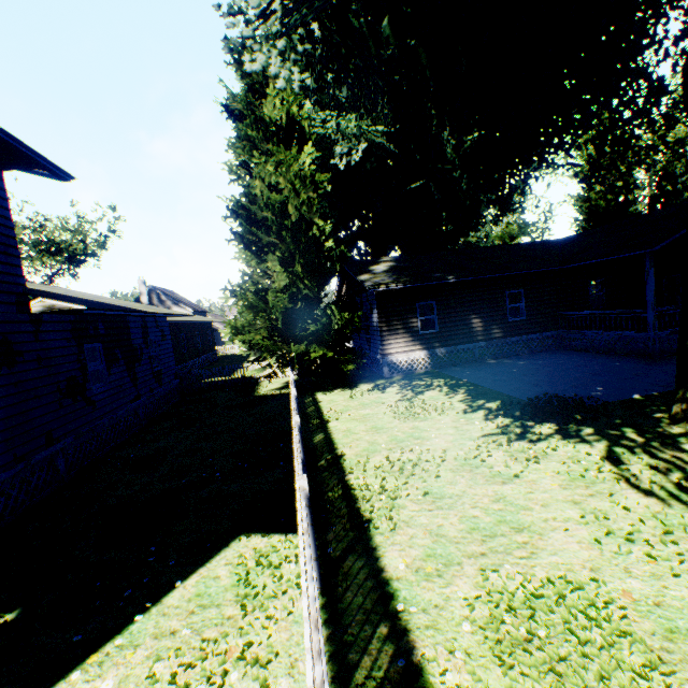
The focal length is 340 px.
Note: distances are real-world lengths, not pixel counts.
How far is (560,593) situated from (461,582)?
3.49 feet

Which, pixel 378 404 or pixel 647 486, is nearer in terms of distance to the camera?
pixel 647 486

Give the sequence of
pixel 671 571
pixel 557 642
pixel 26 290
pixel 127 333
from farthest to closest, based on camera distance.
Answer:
pixel 127 333
pixel 26 290
pixel 671 571
pixel 557 642

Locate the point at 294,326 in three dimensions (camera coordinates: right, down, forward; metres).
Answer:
(-2.30, -0.82, 15.85)

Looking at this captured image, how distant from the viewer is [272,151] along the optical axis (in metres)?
14.4

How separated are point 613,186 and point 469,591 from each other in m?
55.7

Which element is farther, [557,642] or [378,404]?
[378,404]

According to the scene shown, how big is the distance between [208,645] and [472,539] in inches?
143

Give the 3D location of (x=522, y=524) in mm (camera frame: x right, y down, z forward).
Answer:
(2703, 2719, 5195)

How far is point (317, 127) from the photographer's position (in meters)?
30.9

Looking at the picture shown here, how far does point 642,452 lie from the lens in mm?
6855

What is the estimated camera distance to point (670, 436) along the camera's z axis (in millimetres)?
7328

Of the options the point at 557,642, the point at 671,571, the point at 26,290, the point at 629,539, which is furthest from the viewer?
the point at 26,290

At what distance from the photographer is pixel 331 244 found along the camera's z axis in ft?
49.8

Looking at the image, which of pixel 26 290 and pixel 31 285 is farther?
pixel 31 285

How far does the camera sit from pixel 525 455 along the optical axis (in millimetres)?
7352

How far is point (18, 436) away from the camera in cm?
780

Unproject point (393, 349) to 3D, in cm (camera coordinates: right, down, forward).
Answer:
(253, 30, 1744)

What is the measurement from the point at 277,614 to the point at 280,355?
10.8 metres

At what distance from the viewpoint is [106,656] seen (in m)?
3.89

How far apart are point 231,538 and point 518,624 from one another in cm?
433

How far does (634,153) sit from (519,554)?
540 inches

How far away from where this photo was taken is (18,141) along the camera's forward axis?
728 centimetres
